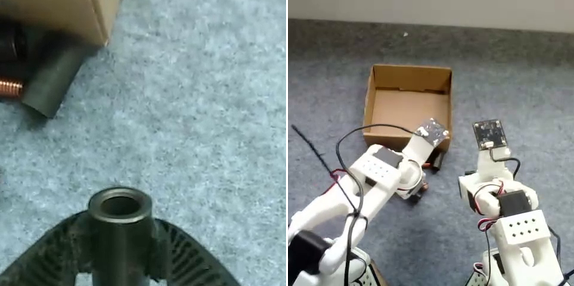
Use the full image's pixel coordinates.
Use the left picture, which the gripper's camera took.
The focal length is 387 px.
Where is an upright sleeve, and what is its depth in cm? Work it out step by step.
Location: (119, 268)
Opposite edges: (89, 252), (154, 248)
Span in pixels = √((154 − 89)² + (252 − 248)²) = 65 px
Actual span ≈ 1.9 cm
Distance = focal length × actual span / span in pixels = 387 × 1.9 / 65 = 11.3 cm
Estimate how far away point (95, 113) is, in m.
0.183
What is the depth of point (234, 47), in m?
0.184
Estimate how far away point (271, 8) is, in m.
0.185
